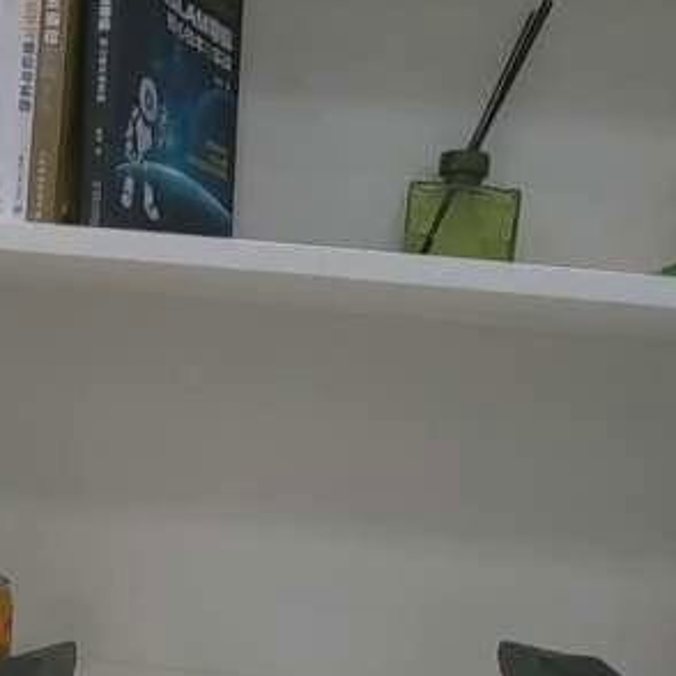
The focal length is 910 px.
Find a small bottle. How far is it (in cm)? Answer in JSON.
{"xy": [481, 219], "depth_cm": 71.4}
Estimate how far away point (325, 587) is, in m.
0.78
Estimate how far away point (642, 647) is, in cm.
77.1
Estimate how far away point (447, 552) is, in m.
0.77
